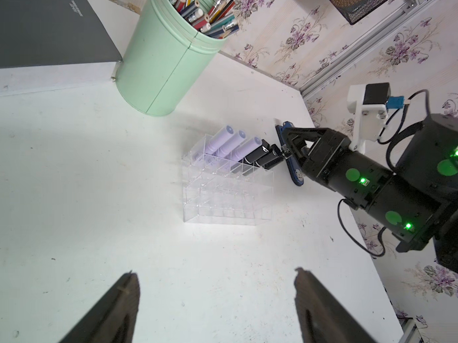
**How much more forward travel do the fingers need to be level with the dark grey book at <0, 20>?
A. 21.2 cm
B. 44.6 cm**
A

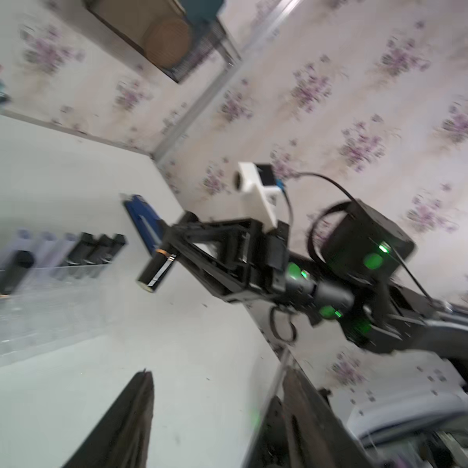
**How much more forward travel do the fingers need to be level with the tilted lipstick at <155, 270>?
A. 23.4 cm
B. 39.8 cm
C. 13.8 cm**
C

